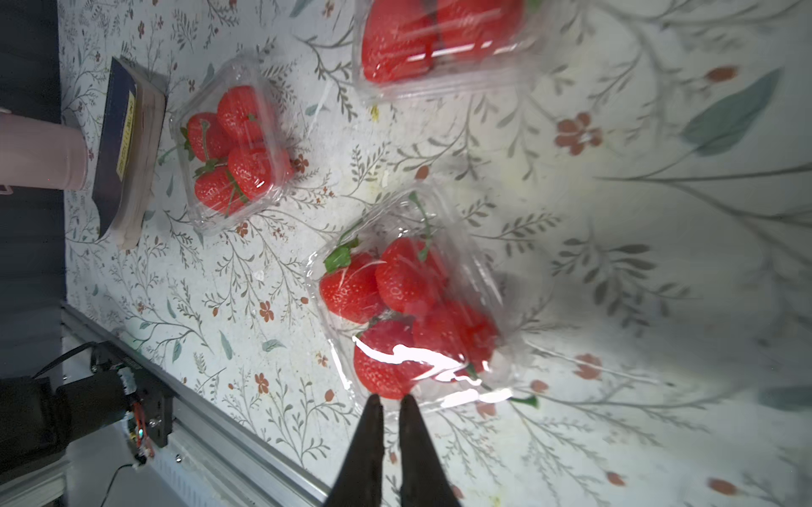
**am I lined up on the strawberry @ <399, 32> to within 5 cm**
no

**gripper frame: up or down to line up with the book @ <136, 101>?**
up

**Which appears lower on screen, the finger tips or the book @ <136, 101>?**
the finger tips

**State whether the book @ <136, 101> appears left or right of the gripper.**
left

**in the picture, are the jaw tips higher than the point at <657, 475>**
yes

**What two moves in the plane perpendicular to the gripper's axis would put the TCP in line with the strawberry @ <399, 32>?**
right by 0.1 cm / up by 11.4 cm

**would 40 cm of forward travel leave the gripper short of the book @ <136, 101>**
no

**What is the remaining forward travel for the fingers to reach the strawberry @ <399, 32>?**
10.5 cm

